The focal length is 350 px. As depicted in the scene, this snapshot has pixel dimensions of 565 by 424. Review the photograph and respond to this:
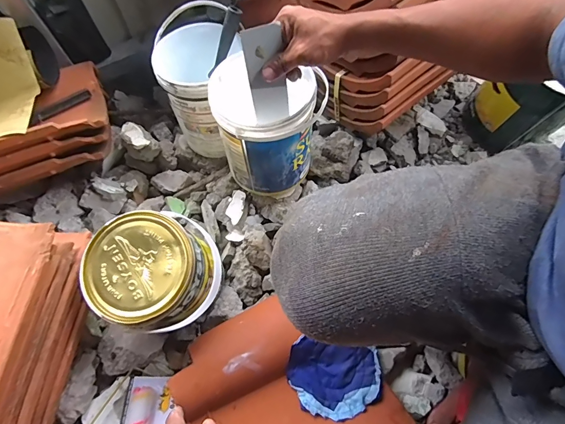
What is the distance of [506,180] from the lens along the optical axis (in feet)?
1.187

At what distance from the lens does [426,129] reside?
0.741 m

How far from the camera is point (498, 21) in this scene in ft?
1.184

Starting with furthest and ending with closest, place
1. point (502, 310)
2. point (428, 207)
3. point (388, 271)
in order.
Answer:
point (502, 310)
point (428, 207)
point (388, 271)

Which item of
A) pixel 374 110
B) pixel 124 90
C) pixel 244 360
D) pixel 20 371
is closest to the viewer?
pixel 20 371

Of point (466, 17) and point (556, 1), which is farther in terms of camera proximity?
point (466, 17)

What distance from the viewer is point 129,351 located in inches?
25.00

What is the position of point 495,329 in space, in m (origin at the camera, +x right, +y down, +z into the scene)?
(0.210, 0.116, 0.348)

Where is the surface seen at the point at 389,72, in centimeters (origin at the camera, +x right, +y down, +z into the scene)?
(17.1, -22.4, 57.0)

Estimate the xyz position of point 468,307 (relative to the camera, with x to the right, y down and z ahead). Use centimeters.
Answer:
(16.5, 8.5, 31.3)

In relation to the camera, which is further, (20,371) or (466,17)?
(20,371)

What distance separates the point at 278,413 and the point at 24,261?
1.474ft

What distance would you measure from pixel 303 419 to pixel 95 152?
23.68 inches

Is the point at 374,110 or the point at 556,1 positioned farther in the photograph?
the point at 374,110

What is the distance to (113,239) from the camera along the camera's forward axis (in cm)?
51.1

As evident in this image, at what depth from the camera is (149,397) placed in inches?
23.05

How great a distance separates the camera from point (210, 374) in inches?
20.81

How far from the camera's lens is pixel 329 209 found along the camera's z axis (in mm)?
312

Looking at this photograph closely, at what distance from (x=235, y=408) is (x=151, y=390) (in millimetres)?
152

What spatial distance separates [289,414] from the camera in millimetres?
573

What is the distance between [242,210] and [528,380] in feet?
1.672

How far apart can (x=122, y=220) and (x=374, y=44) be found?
0.415 meters

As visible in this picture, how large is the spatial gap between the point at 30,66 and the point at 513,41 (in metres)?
0.762
